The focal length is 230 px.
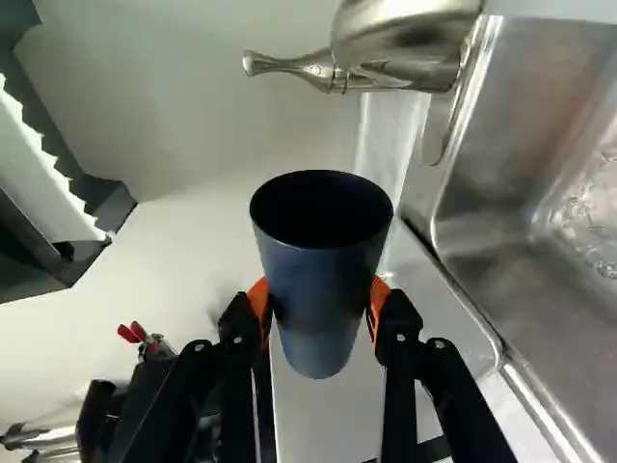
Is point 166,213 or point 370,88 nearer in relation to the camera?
point 370,88

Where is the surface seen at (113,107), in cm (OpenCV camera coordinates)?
(-30.8, -20.3, 34.2)

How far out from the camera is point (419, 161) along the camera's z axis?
411 mm

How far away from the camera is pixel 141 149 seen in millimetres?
384

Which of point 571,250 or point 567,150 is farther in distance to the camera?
point 571,250

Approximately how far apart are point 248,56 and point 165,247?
43.6 centimetres

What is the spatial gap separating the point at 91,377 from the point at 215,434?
1.966 ft

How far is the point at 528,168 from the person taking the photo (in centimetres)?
34.9

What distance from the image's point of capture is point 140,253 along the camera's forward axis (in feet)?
1.675

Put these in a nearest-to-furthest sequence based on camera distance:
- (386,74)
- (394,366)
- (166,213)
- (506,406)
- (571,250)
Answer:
(394,366)
(386,74)
(506,406)
(571,250)
(166,213)

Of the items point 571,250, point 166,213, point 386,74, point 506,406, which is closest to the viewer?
point 386,74

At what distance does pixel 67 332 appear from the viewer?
0.618 m

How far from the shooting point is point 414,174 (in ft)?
1.426

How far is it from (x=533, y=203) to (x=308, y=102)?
0.419 metres

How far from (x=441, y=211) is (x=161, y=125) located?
0.483 metres

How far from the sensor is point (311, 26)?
327 millimetres

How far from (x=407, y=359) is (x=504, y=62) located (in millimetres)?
351

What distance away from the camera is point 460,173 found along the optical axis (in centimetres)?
35.1

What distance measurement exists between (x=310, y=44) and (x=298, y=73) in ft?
0.366

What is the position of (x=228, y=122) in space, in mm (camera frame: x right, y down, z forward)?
(-148, -197, 383)

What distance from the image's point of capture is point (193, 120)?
37.2 cm

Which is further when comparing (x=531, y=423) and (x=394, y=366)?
(x=531, y=423)

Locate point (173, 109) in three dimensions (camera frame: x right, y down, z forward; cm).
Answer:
(-22.5, -20.7, 35.8)
